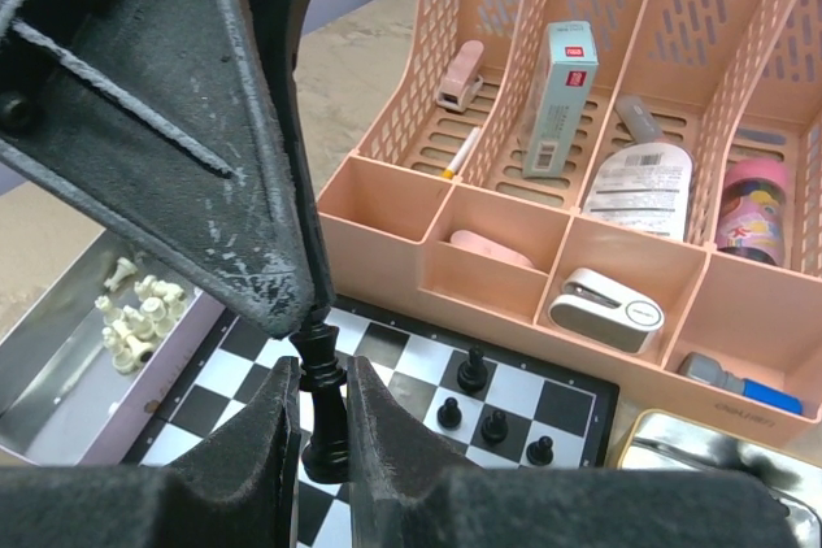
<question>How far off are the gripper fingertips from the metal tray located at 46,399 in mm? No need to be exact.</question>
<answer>348</answer>
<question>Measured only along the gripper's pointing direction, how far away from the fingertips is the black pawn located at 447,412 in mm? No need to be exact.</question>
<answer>91</answer>
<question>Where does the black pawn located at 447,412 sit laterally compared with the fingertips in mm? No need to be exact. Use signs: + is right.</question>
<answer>+76</answer>
